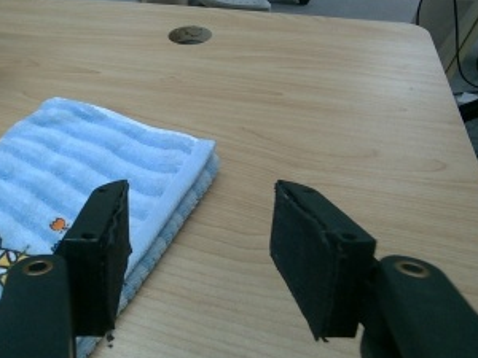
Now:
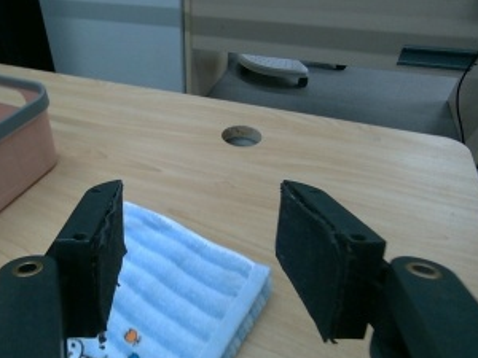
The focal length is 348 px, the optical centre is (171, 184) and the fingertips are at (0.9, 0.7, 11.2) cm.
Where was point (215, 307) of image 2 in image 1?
[154, 186]
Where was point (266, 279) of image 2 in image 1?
[211, 154]
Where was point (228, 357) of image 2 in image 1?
[169, 233]
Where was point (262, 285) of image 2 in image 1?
[206, 159]
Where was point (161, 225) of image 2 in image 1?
[94, 114]
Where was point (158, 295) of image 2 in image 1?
[90, 181]
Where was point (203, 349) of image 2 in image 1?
[139, 226]
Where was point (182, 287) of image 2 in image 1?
[118, 172]
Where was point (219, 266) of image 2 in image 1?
[159, 148]
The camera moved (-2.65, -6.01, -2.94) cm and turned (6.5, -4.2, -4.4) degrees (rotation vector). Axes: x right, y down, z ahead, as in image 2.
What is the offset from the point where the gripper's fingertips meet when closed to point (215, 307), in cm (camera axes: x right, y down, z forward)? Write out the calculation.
Same point in image 1: (154, 186)
Lens distortion: small
Corrected for the turn = (154, 186) rotated by (-6.5, 4.2, 4.4) degrees = (178, 225)
Disparity in y = 225 − 307 = -82 px
Pixels from centre = 225 − 184 = 41 px
Depth = (focal length × move down − pixels from centre × move ahead) ÷ disparity = (348 × (-6.01) − 41 × (-2.94)) ÷ (-82) = (-2091.48 − (-120.54)) ÷ (-82) = -1970.94 ÷ (-82) = 24.0 cm
Right of the camera = (x − centre x) × depth ÷ focal length = (215 − 171) × 24.0 ÷ 348 = 3.0 cm
Down from the camera = (y − centre y) × depth ÷ focal length = (307 − 184) × 24.0 ÷ 348 = 8.5 cm
Offset = (right, down, depth) − fingertips = (3.0, 8.5, 24.0) − (0.9, 0.7, 11.2) = (2.1, 7.8, 12.8) cm
Is that point where the fingertips would close? no
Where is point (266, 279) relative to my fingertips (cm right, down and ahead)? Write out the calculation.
Same point in image 1: (211, 154)
Lens distortion: small
Corrected for the turn = (211, 154) rotated by (-6.5, 4.2, 4.4) degrees = (238, 198)
Disparity in y = 198 − 279 = -81 px
Pixels from centre = 198 − 184 = 14 px
Depth = (focal length × move down − pixels from centre × move ahead) ÷ disparity = (348 × (-6.01) − 14 × (-2.94)) ÷ (-81) = (-2091.48 − (-41.16)) ÷ (-81) = -2050.32 ÷ (-81) = 25.3 cm
Right of the camera = (x − centre x) × depth ÷ focal length = (266 − 171) × 25.3 ÷ 348 = 6.9 cm
Down from the camera = (y − centre y) × depth ÷ focal length = (279 − 184) × 25.3 ÷ 348 = 6.9 cm
Offset = (right, down, depth) − fingertips = (6.9, 6.9, 25.3) − (0.9, 0.7, 11.2) = (6.0, 6.2, 14.1) cm
Is that point where the fingertips would close? no
